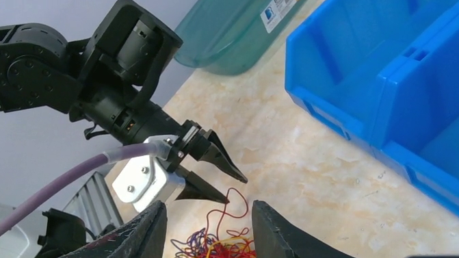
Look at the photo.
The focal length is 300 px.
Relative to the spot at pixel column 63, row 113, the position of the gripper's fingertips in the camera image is lower.
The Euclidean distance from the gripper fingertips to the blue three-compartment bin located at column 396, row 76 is 20.1 cm.
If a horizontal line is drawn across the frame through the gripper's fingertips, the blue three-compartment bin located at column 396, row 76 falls above it.
